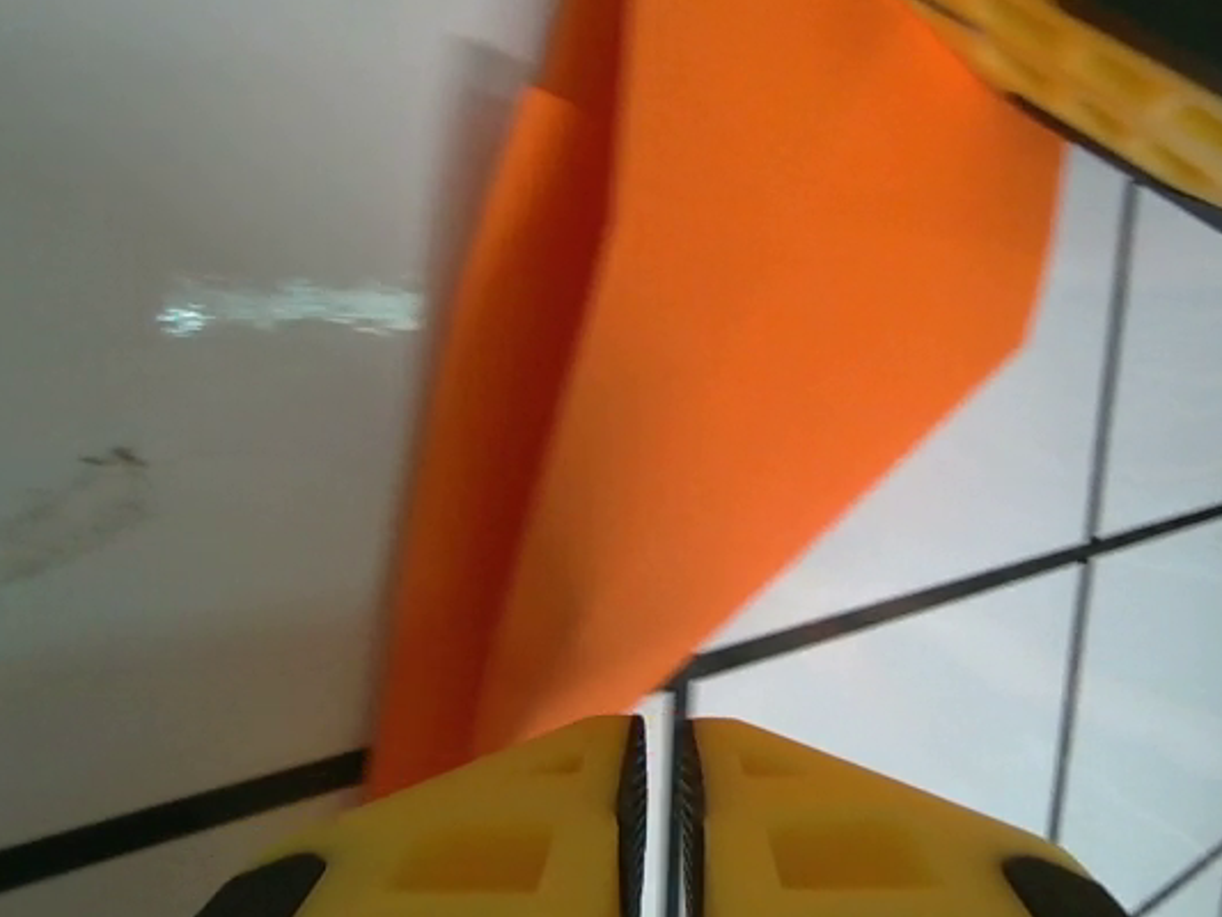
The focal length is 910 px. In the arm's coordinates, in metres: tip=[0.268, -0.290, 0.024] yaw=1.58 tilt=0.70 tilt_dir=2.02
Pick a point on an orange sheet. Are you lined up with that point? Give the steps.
Orange sheet: at (760, 248)
Going straight down, the gripper lands at: (576, 695)
Error right in the picture ≈ 0.026 m
Error up in the picture ≈ 0.052 m
Picture right, in the arm's axes = (cos(yaw), sin(yaw)) = (cos(1.58), sin(1.58)) = (-0.009, 1.000)
Picture up, in the arm's axes = (-sin(yaw), cos(yaw)) = (-1.000, -0.009)
Move = error right × picture right + error up × picture up = 0.026 × (-0.009, 1.000) + 0.052 × (-1.000, -0.009) = (-0.052, 0.026) m
New position = tip + move = (0.268, -0.290) + (-0.052, 0.026) = (0.216, -0.264) m
Distance to move = √((-0.052)² + 0.026²) = 0.058 m
Lined up (within 0.02 m)? 0.058 ≥ 0.02, so no
